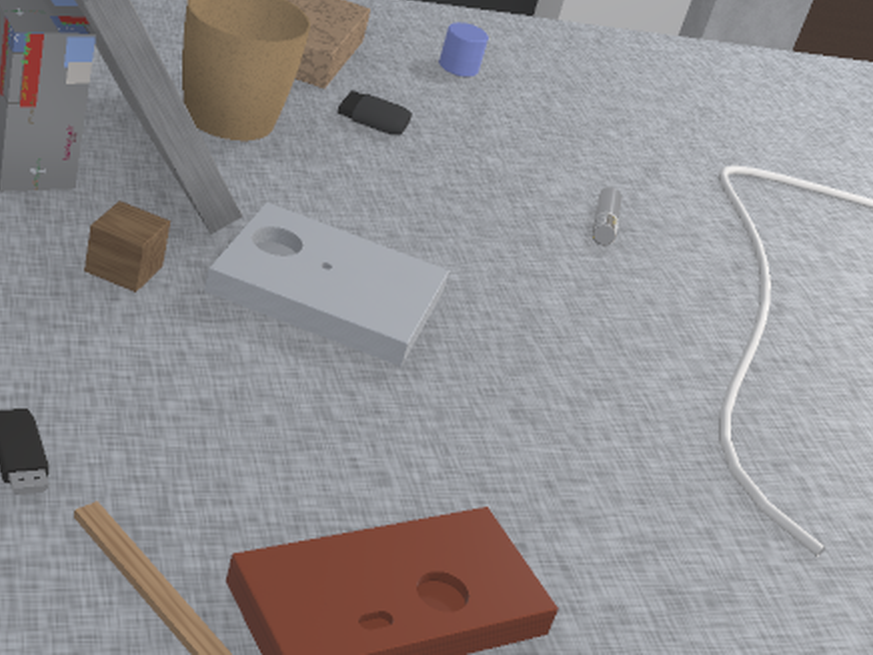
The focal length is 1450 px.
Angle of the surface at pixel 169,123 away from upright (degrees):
0°
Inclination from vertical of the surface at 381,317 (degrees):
90°
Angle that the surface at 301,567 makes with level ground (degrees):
0°
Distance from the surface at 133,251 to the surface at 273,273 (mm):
71 mm
